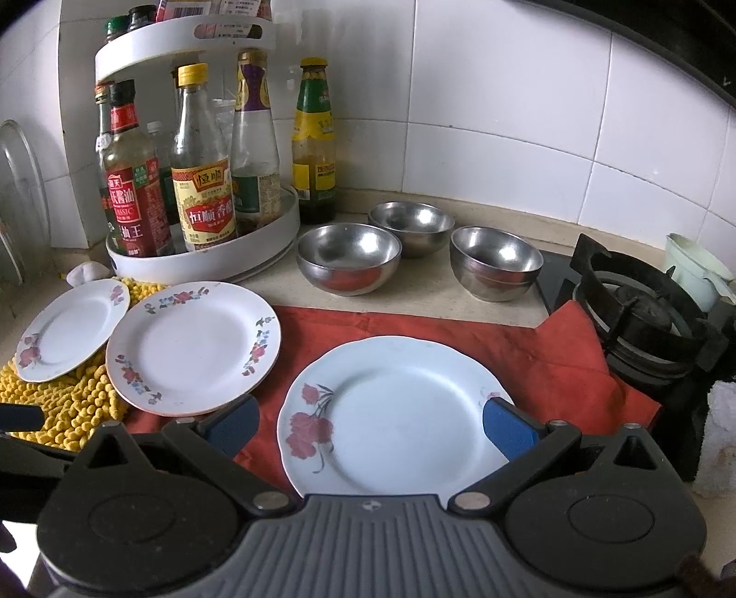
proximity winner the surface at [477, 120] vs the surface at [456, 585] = the surface at [456, 585]
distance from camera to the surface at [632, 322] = 11.2 inches
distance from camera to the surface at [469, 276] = 14.1 inches
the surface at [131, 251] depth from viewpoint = 12.9 inches
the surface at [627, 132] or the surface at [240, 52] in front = the surface at [240, 52]
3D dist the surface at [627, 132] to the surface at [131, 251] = 30.0 inches
